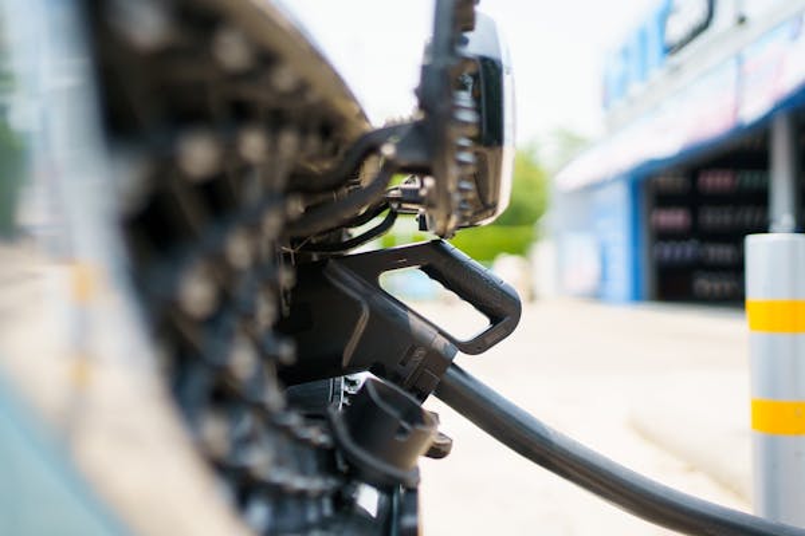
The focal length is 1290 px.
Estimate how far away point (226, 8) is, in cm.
95.7
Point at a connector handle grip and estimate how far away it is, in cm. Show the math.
Position in the image: (452, 280)
Opposite edges: (338, 259), (518, 320)
Size in the image = sqrt((518 - 338)**2 + (320 - 259)**2) = 190 px
Real size ~ 15.0 cm
Distance from the camera = focal length * real size / size in the image = 1290 * 15.0 / 190 = 101.8 cm
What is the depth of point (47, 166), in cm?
95.3
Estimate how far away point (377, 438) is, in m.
0.990
